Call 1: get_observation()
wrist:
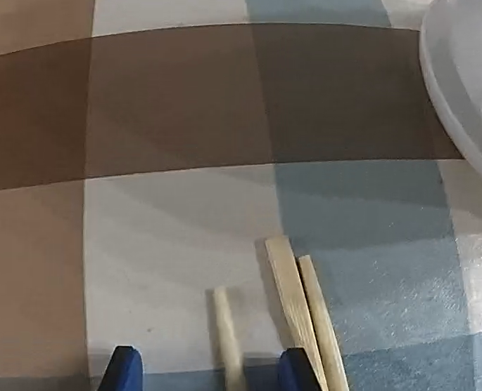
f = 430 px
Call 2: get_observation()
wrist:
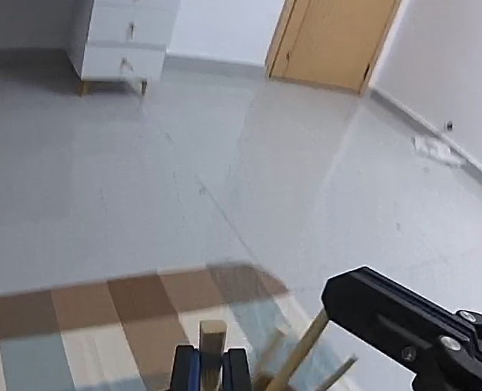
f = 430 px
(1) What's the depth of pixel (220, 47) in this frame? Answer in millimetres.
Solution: I'd say 2377 mm.
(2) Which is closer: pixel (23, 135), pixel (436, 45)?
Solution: Pretty sure it's pixel (23, 135).
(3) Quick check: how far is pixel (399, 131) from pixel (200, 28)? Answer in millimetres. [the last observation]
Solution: About 1406 mm.
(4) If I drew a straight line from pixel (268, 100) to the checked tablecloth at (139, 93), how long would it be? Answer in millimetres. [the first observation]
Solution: 47 mm
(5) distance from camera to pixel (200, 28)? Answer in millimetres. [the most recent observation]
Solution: 2239 mm or so.
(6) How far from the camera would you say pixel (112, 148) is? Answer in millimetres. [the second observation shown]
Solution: The depth is 1405 mm.
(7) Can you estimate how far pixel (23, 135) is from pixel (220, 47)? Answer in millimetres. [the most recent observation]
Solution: I'd say 1374 mm.
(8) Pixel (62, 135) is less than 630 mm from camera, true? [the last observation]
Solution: no
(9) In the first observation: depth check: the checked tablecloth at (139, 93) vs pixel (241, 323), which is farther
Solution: The farther one is the checked tablecloth at (139, 93).
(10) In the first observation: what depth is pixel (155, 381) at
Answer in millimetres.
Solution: Maybe 119 mm.
